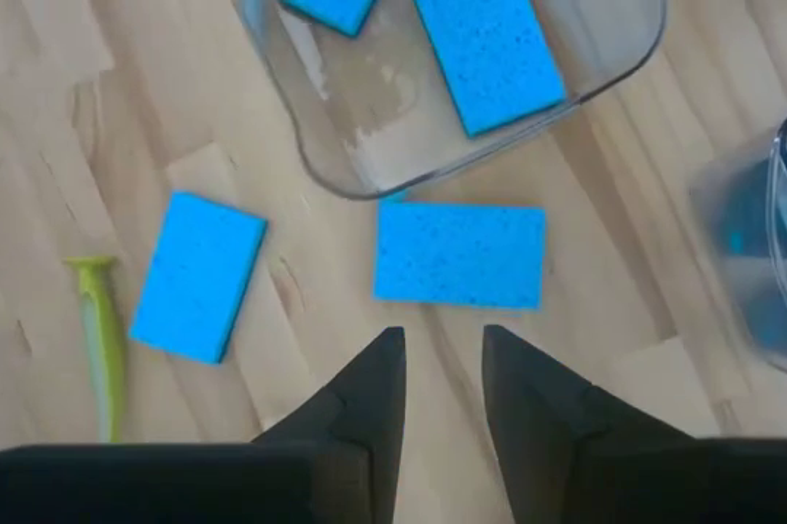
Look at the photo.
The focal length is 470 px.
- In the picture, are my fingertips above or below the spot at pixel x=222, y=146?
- The fingertips appear below the spot at pixel x=222, y=146 in the picture.
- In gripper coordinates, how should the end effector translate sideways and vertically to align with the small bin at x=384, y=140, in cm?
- Aligning the claw with the small bin at x=384, y=140 in the tool frame takes 2.3 cm to the left and 2.3 cm up.
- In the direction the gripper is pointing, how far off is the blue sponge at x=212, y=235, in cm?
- Approx. 19.8 cm.
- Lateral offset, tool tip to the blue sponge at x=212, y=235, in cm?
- Maybe 13.4 cm to the left.
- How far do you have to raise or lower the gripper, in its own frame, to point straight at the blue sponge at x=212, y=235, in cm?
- The gripper's vertical error to the blue sponge at x=212, y=235, expressed in its own frame, is 3.4 cm down.
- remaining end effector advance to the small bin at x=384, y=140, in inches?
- 8.8 in ahead.
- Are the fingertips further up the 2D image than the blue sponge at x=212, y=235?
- No.
